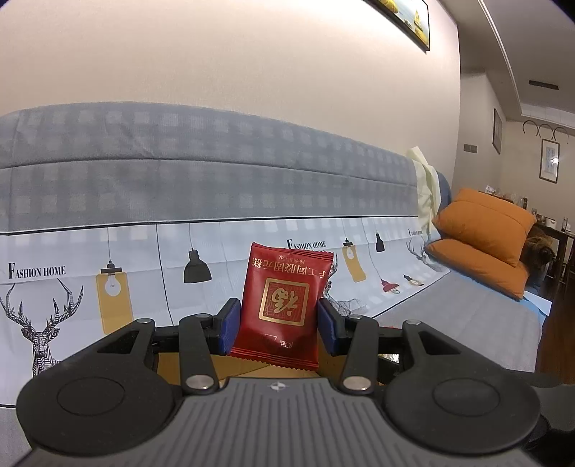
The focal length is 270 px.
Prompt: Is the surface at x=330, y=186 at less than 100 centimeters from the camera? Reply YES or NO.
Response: YES

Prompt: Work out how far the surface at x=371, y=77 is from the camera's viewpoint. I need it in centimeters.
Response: 95 centimeters

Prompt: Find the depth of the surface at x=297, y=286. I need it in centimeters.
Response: 16 centimeters

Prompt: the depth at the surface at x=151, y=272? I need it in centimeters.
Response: 45 centimeters

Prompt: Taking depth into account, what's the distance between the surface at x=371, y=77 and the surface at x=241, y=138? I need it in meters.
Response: 0.77 meters

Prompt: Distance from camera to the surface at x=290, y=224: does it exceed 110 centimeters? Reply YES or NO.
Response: NO

